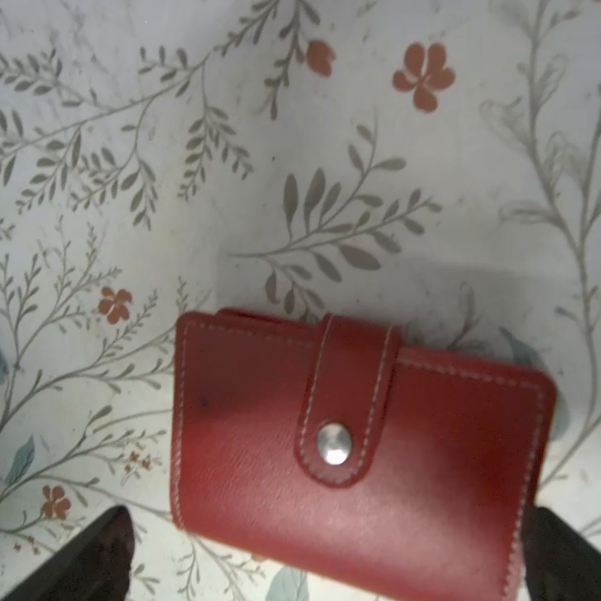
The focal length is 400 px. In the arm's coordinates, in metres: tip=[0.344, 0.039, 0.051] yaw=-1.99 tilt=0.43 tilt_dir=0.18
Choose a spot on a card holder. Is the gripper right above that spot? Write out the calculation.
Card holder: at (263, 496)
Going straight down, the gripper lands at: (338, 495)
Gap right in the picture: about -0.023 m
Gap up in the picture: about -0.005 m
Picture right, in the arm's axes = (cos(yaw), sin(yaw)) = (cos(-1.99), sin(-1.99)) = (-0.407, -0.913)
Picture up, in the arm's axes = (-sin(yaw), cos(yaw)) = (0.913, -0.407)
Move = gap right * picture right + gap up * picture up = -0.023 * (-0.407, -0.913) + (-0.005) * (0.913, -0.407) = (0.005, 0.023) m
Goal = tip + move = (0.344, 0.039) + (0.005, 0.023) = (0.349, 0.062) m
Distance to move = sqrt(0.005^2 + 0.023^2) = 0.024 m
Lined up (within 0.02 m)? 0.024 >= 0.02, so no
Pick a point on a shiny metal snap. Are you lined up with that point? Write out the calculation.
Shiny metal snap: at (333, 443)
Going straight down, the gripper lands at: (338, 495)
Gap right in the picture: about -0.001 m
Gap up in the picture: about 0.015 m
Picture right, in the arm's axes = (cos(yaw), sin(yaw)) = (cos(-1.99), sin(-1.99)) = (-0.407, -0.913)
Picture up, in the arm's axes = (-sin(yaw), cos(yaw)) = (0.913, -0.407)
Move = gap right * picture right + gap up * picture up = -0.001 * (-0.407, -0.913) + 0.015 * (0.913, -0.407) = (0.014, -0.005) m
Goal = tip + move = (0.344, 0.039) + (0.014, -0.005) = (0.358, 0.034) m
Distance to move = sqrt(0.014^2 + (-0.005)^2) = 0.015 m
Lined up (within 0.02 m)? 0.015 < 0.02, so yes
